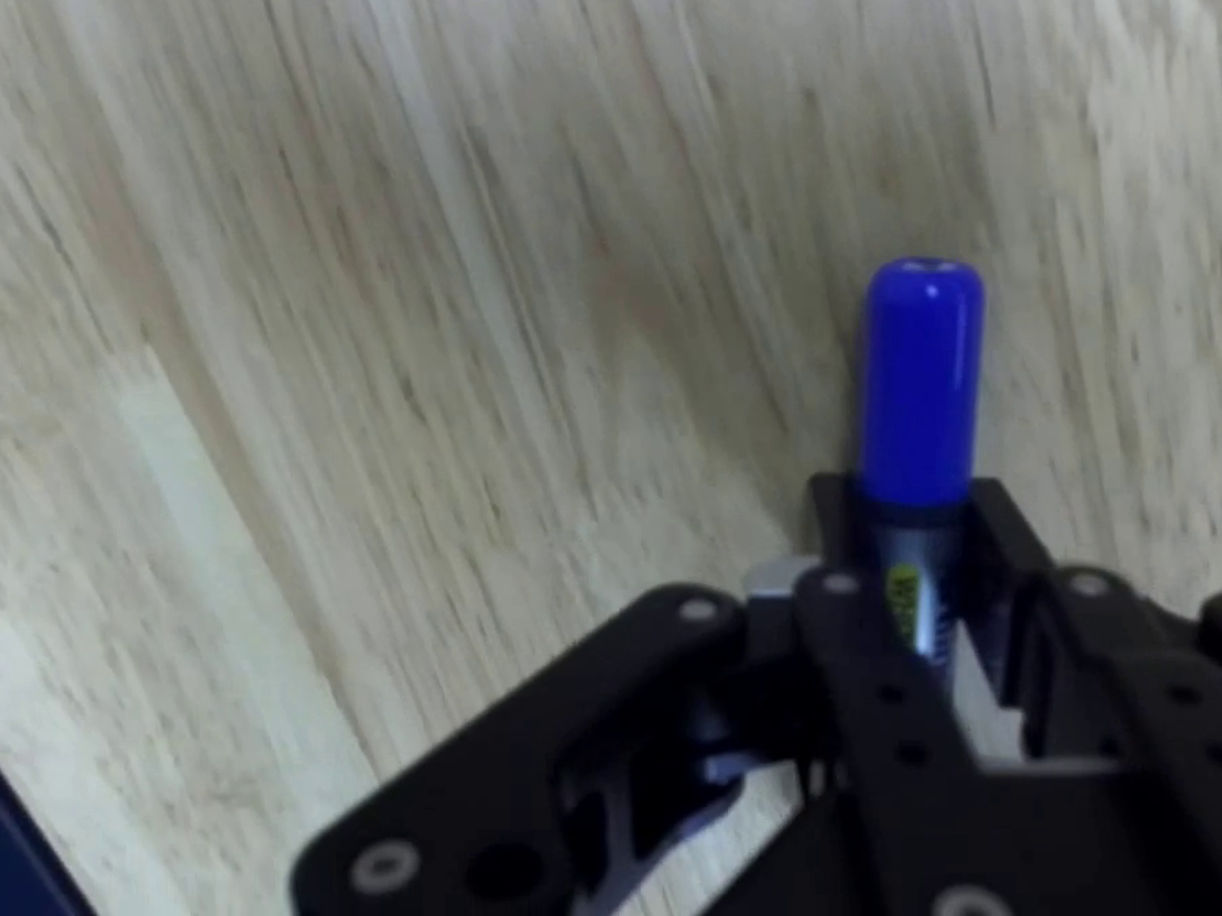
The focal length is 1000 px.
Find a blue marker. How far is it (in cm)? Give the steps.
Location: (924, 294)
Endpoints: (860, 467), (971, 475)
Size in pixels = sqrt((971 - 860)^2 + (475 - 467)^2) = 111 px
True size ≈ 1.7 cm
Depth = focal length * true size / size in pixels = 1000 * 1.7 / 111 = 15.3 cm
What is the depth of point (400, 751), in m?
0.196
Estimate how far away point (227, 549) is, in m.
0.181
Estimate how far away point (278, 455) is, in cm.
17.5
